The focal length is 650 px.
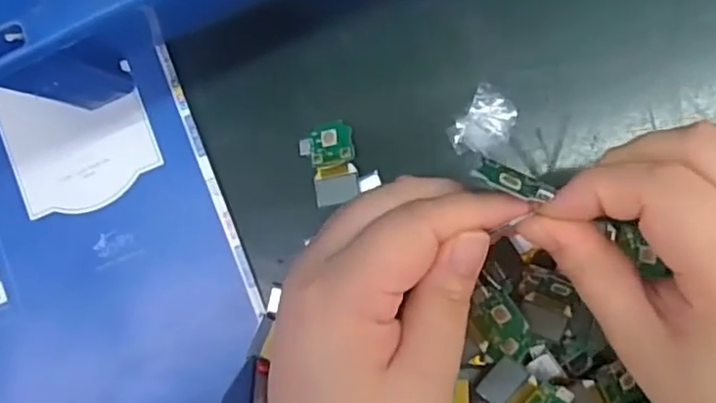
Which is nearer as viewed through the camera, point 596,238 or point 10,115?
point 596,238

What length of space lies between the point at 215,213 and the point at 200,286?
0.037 metres

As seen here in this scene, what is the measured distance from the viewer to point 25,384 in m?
0.331

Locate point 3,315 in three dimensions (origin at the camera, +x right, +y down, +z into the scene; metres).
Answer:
(-0.182, 0.058, 0.332)

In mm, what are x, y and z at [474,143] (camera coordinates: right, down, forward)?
(54, -27, 299)

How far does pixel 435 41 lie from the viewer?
0.302 meters

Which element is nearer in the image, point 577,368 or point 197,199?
point 577,368

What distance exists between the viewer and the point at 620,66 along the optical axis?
0.292 metres

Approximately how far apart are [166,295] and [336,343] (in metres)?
0.146

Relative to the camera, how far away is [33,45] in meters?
0.198

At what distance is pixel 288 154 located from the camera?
1.015ft

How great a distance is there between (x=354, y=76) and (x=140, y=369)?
0.179 metres

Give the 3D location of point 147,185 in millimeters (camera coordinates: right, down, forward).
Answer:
(-104, -8, 320)

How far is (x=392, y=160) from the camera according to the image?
0.307 m

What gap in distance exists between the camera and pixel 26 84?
0.218m

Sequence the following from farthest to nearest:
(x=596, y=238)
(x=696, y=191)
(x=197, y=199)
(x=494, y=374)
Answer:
(x=197, y=199), (x=494, y=374), (x=596, y=238), (x=696, y=191)

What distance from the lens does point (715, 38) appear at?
28.6 centimetres

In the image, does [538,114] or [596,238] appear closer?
[596,238]

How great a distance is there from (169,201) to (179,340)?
0.225 ft

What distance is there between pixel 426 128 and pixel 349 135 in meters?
0.037

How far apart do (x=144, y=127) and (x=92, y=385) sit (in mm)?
132

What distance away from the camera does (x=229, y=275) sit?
0.313m

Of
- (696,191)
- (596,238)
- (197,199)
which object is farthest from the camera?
(197,199)
